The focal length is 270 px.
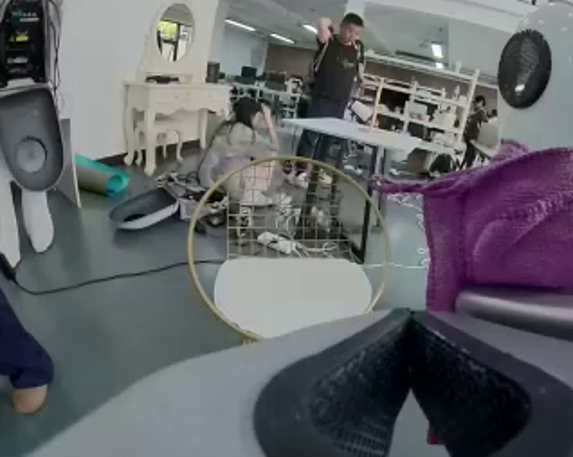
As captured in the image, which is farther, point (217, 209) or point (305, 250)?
point (217, 209)

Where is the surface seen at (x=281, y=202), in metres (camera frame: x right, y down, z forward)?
(-0.040, -0.205, 2.253)

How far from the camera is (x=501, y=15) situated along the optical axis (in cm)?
210.2

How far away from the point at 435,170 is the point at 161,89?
10.506 ft

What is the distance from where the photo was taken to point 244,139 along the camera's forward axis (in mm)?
1939

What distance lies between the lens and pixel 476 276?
94 mm

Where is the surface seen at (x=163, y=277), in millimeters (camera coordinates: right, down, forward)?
(-604, 244, 1419)

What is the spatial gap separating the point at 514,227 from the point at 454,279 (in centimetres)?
3.6

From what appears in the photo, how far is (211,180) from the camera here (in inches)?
83.29

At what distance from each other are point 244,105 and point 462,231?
2158 mm

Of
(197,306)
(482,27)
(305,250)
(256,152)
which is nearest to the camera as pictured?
(197,306)

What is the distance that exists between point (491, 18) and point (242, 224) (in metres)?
3.935

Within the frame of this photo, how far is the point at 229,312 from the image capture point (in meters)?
0.670

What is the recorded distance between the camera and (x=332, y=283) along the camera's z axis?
0.785 m

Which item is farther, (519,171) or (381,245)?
(381,245)

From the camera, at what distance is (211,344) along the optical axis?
1.122m

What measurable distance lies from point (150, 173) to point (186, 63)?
114.8 centimetres

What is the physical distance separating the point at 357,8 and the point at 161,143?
3.261m

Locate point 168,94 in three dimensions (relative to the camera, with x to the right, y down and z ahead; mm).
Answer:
(-1076, -1074, 2284)

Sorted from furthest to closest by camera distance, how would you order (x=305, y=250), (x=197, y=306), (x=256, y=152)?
(x=256, y=152), (x=305, y=250), (x=197, y=306)

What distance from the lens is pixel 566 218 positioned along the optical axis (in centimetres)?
6.7

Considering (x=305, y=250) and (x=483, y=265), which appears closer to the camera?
(x=483, y=265)

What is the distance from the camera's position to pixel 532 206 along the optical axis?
0.074 meters
